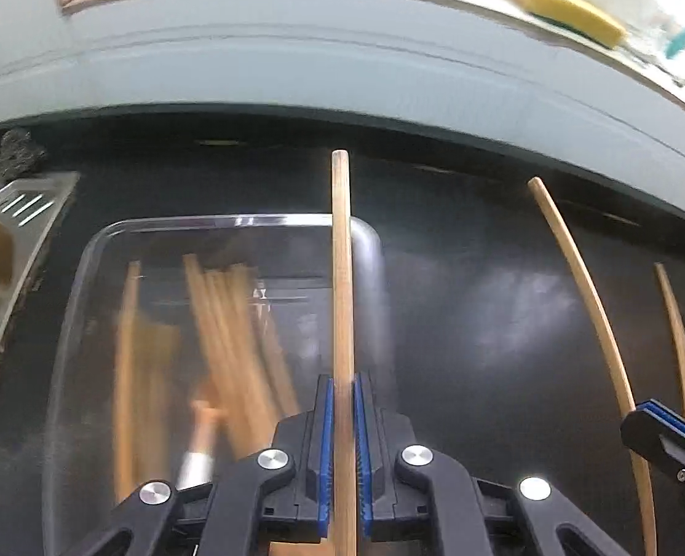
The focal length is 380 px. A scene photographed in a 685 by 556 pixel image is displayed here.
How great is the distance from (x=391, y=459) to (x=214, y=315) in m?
0.199

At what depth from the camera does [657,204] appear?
340 millimetres

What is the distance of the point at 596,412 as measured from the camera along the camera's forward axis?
0.816 ft

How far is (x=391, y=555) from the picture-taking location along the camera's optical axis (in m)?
0.190

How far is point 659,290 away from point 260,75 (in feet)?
1.576

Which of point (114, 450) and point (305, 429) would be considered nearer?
point (305, 429)

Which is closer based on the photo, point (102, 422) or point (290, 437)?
point (290, 437)

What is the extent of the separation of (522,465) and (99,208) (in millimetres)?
423

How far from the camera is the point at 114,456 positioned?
201 mm

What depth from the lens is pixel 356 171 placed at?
1.148 feet

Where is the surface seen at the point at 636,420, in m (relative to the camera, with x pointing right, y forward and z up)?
(0.148, 0.137, -0.070)

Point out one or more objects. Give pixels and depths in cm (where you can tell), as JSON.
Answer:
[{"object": "clear plastic tray", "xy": [91, 274]}, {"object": "wooden chopstick", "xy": [340, 262], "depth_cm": 14.0}]

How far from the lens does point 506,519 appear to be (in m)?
0.058

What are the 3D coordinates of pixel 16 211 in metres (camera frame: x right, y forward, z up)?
(-0.355, 0.294, 0.078)

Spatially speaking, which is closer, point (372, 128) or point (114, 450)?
point (114, 450)

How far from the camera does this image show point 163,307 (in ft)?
0.855

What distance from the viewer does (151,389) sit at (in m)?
0.223

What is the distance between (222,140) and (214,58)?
90mm
